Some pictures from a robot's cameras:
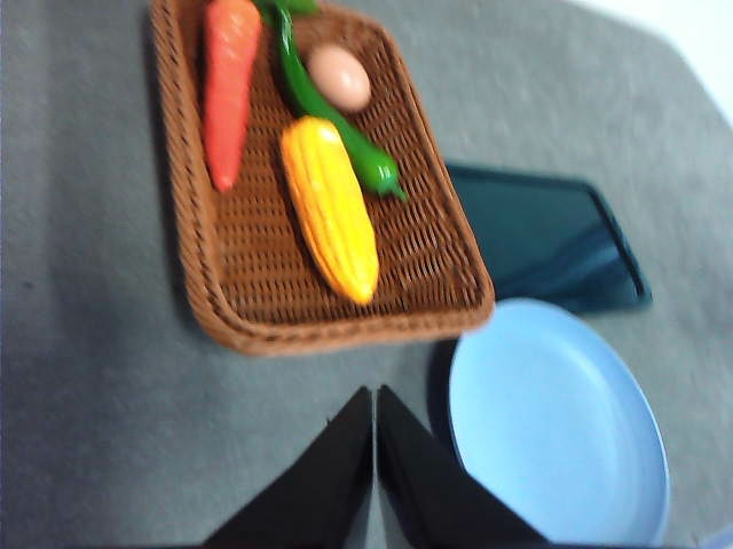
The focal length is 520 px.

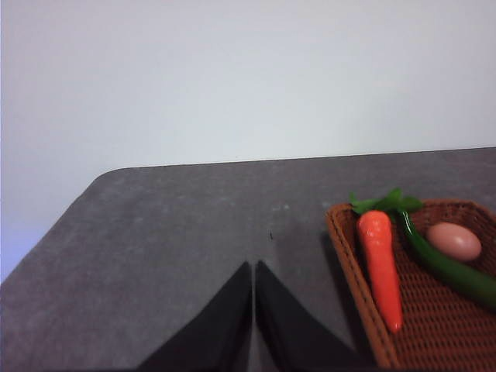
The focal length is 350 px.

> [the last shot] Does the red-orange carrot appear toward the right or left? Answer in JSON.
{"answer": "right"}
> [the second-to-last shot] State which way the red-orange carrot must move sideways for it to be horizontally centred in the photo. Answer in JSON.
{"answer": "right"}
